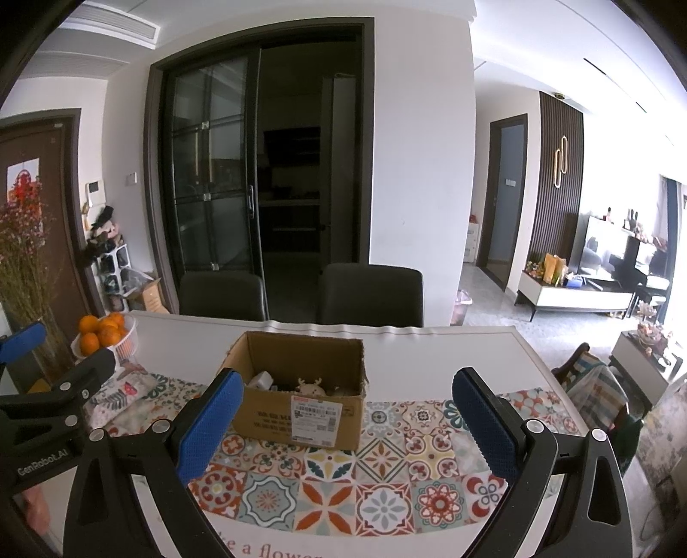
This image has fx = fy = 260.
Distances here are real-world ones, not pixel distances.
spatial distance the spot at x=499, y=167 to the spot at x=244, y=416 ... 393.9cm
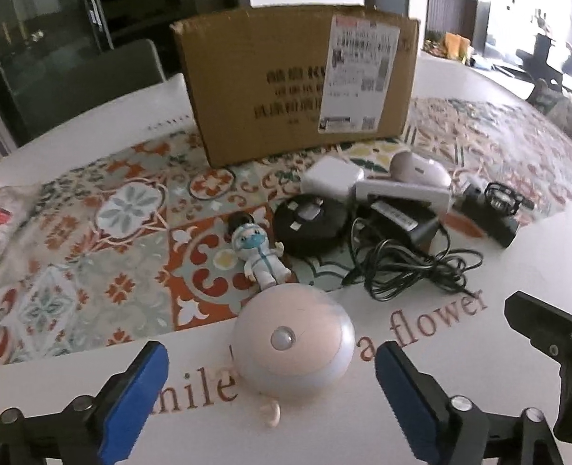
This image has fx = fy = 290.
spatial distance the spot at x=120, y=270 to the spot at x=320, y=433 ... 20.0cm
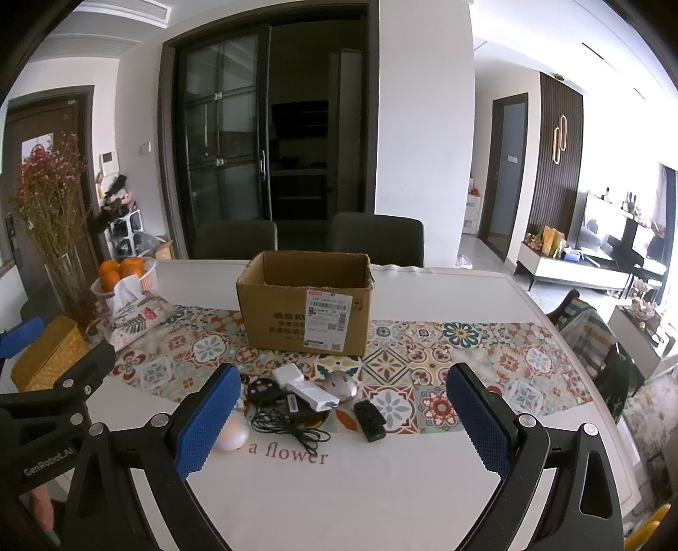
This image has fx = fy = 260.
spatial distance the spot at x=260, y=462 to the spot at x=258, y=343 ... 24.6cm
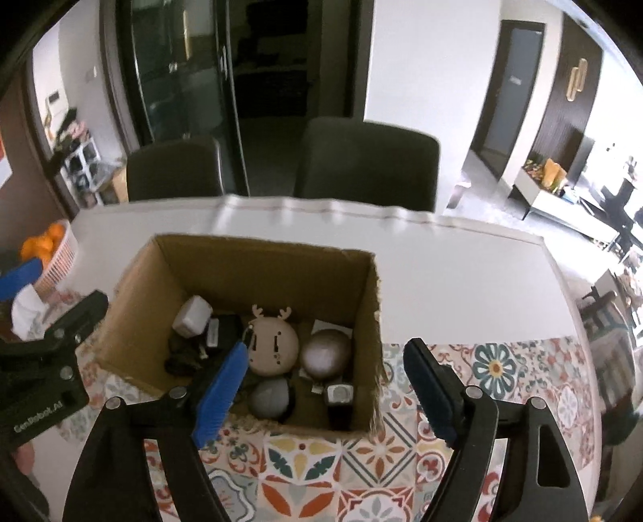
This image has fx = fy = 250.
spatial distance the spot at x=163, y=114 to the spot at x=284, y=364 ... 170.4cm
